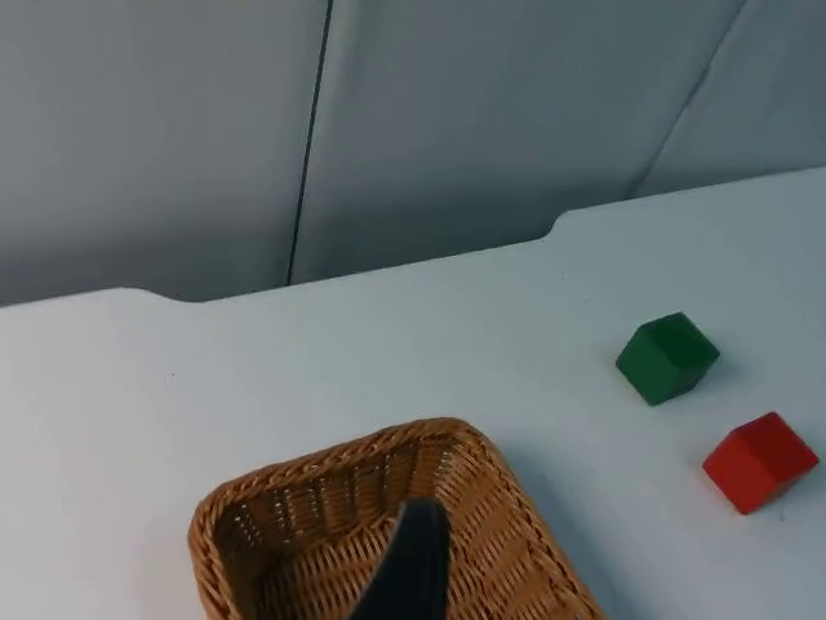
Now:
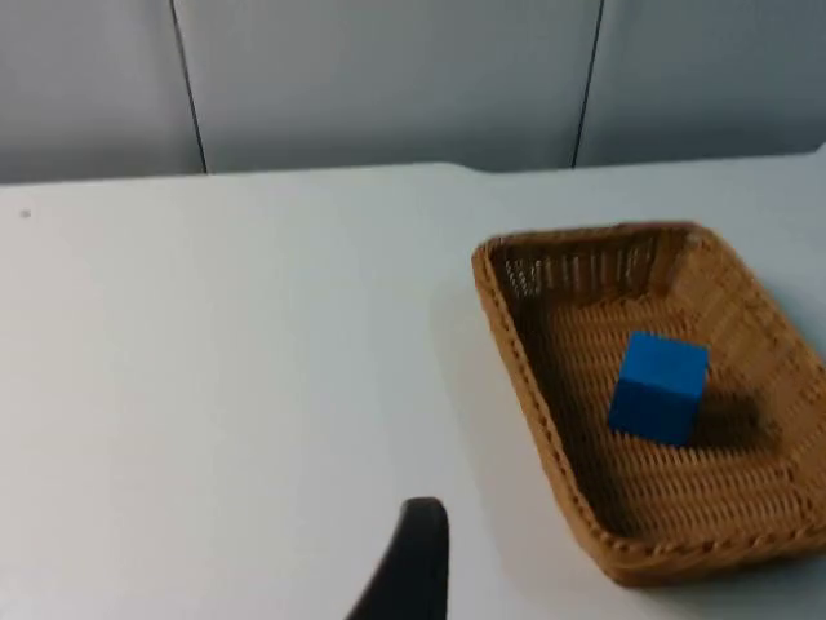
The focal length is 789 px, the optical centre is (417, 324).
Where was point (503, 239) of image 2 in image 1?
[230, 493]
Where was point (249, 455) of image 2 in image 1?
out of view
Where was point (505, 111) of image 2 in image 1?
[206, 222]
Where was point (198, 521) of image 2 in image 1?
out of view
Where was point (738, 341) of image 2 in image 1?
[520, 583]
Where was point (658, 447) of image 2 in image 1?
out of view
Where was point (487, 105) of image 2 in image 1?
[181, 217]
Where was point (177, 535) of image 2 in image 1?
out of view
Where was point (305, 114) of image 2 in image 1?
out of view
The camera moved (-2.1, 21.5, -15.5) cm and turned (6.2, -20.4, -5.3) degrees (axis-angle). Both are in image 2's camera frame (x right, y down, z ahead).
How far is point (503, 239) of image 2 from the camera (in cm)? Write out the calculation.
Match in image 1: (230, 493)
Lens distortion: small
Corrected for the turn = (230, 493) rotated by (-6.2, 20.4, 5.3) degrees = (495, 575)
Parallax in y = 575 - 239 = 336 px
Pixels from centre = 575 - 324 = 251 px
Depth = (focal length × move down - pixels from centre × move ahead) / parallax = (789 × 21.5 - 251 × (-15.5)) / 336 = (16963.5 - (-3890.5)) / 336 = 20854 / 336 = 62.1 cm
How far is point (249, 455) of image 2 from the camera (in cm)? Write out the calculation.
Match in image 1: out of view, so can't triangulate
Depth ≈ 54.2 cm
